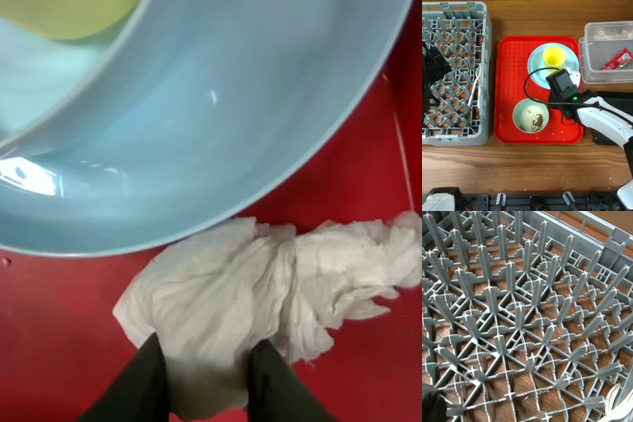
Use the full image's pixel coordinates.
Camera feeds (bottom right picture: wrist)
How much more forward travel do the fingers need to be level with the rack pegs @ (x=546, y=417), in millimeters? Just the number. 145
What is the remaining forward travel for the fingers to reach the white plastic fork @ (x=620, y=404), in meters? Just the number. 0.154
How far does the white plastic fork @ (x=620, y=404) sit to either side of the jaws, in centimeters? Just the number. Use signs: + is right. +10.7
